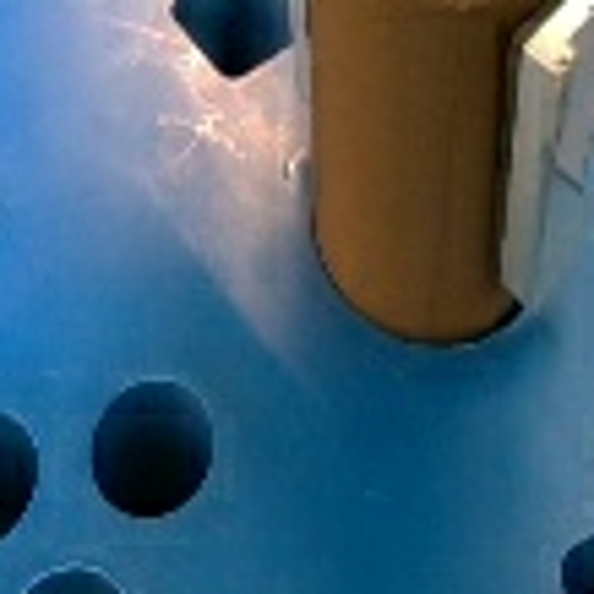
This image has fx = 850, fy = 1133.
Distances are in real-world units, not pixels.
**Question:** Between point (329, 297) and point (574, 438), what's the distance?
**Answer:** Around 4.6 centimetres

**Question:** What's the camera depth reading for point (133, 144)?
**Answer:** Around 16.6 centimetres

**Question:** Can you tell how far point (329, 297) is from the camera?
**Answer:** Around 14.9 centimetres

